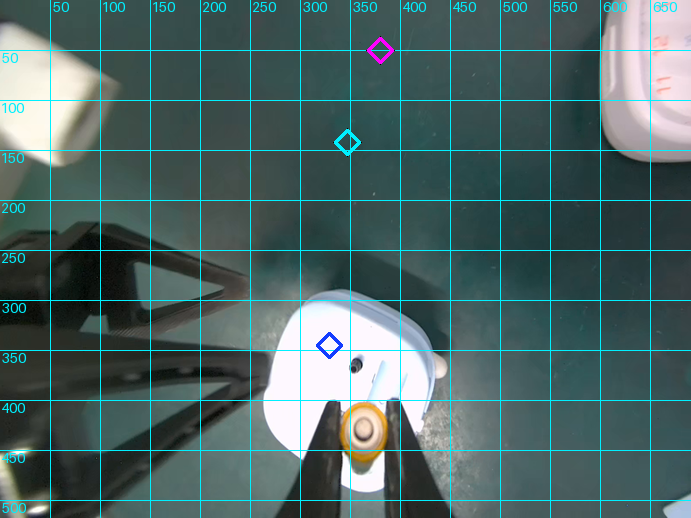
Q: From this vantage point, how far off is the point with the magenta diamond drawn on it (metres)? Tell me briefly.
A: Somewhere near 0.196 meters.
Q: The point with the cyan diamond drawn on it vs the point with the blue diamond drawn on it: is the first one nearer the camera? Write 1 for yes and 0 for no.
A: 0
